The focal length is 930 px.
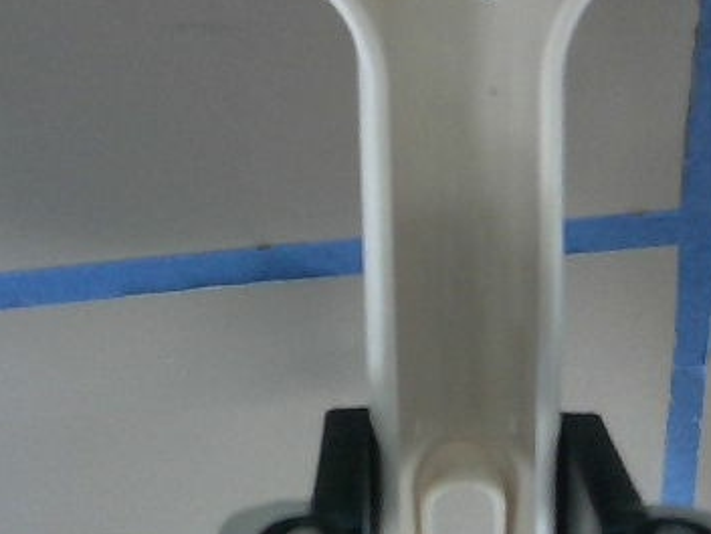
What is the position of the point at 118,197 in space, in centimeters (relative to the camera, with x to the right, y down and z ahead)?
(-5.3, -1.6, 21.3)

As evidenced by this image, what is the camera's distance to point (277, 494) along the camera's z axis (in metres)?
0.242

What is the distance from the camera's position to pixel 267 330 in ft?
0.741

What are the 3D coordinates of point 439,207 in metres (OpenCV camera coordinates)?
(0.013, -0.009, 0.148)

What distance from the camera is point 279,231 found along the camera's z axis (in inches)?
8.53

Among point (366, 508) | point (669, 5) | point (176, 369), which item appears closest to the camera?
point (366, 508)

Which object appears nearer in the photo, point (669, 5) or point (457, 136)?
point (457, 136)

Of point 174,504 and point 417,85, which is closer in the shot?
point 417,85

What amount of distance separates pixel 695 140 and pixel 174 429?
5.64 inches

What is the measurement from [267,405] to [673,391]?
10.3 cm

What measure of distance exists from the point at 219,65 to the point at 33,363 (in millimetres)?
85

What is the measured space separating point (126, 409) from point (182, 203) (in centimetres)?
5.6

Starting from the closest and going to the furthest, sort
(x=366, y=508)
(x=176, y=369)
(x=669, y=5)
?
(x=366, y=508) < (x=669, y=5) < (x=176, y=369)

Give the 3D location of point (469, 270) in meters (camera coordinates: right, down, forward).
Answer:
(0.018, 0.000, 0.148)

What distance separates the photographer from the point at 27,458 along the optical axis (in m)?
0.236

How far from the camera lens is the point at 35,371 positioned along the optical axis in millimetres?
228

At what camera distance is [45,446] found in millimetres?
235

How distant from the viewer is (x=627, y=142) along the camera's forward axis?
0.695 feet

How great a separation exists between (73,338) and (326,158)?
7.5cm

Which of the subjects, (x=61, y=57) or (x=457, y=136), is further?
(x=61, y=57)

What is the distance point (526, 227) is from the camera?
147 millimetres

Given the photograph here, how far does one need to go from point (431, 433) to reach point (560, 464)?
0.83 inches

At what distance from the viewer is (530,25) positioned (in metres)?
0.143
